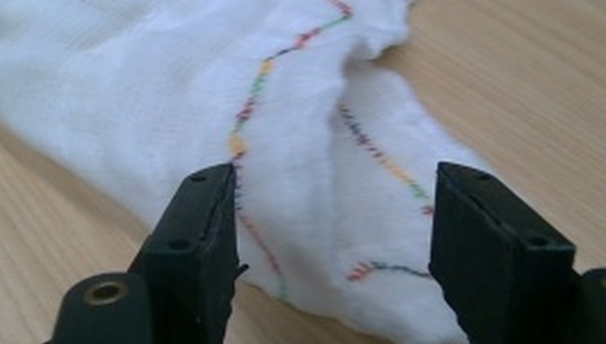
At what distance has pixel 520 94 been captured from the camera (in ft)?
0.648

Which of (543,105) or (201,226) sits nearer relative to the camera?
(201,226)

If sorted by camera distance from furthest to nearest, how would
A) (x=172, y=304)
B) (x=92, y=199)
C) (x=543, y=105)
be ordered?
(x=543, y=105) → (x=92, y=199) → (x=172, y=304)

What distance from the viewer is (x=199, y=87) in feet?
0.507

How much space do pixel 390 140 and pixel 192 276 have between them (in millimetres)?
112

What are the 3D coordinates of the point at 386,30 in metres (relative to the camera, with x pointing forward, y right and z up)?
(0.197, 0.033, 0.056)

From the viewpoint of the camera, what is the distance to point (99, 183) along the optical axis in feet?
0.508

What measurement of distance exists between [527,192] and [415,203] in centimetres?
4.9

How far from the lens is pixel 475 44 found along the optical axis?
0.209 meters

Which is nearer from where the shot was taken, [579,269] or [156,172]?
[156,172]

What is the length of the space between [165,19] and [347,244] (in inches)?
3.99

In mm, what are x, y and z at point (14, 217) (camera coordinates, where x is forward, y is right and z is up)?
(154, -91, -14)

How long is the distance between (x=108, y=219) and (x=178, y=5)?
8.0cm

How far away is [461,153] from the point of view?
0.170 m

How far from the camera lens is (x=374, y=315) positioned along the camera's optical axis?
0.129 metres

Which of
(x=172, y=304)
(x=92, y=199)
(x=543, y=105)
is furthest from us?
(x=543, y=105)

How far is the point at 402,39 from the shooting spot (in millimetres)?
202

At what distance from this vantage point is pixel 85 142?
0.150 metres

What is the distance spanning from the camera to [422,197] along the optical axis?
0.156 meters

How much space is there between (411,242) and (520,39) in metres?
0.121

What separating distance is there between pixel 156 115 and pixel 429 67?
11.2cm

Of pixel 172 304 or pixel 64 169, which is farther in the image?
pixel 64 169

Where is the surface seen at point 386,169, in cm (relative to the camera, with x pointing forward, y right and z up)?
(16.1, 2.7, 0.1)
